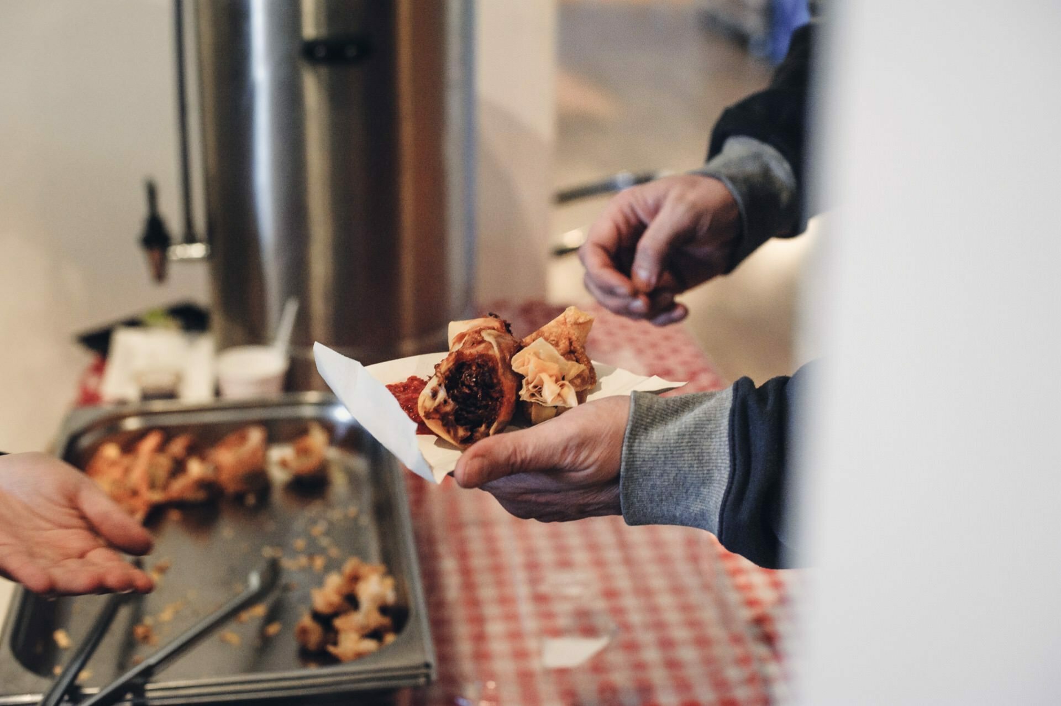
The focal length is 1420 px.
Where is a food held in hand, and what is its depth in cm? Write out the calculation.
Location: (472, 383)
Endpoints: (451, 443), (497, 317)
Size in the image = sqrt((497 - 451)^2 + (443 - 317)^2) = 134 px
Real size ≈ 8.6 cm
Depth = focal length * real size / size in the image = 1420 * 8.6 / 134 = 91.1 cm
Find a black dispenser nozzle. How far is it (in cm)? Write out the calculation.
Location: (155, 237)
Endpoints: (150, 179), (159, 281)
Size in the image = sqrt((159 - 150)^2 + (281 - 179)^2) = 102 px
Real size ≈ 12.7 cm
Depth = focal length * real size / size in the image = 1420 * 12.7 / 102 = 176.8 cm
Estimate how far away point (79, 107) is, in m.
2.20
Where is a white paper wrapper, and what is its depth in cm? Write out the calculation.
Location: (402, 429)
Endpoints: (345, 403), (682, 385)
Size in the image = sqrt((682 - 345)^2 + (403 - 385)^2) = 337 px
Real size ≈ 21.4 cm
Depth = focal length * real size / size in the image = 1420 * 21.4 / 337 = 90.2 cm
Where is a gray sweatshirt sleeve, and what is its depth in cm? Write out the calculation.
Location: (676, 459)
Endpoints: (662, 523), (689, 395)
Size in the image = sqrt((689 - 662)^2 + (523 - 395)^2) = 131 px
Real size ≈ 9.0 cm
Depth = focal length * real size / size in the image = 1420 * 9.0 / 131 = 97.6 cm
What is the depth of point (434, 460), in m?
0.89
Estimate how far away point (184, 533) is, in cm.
153.9
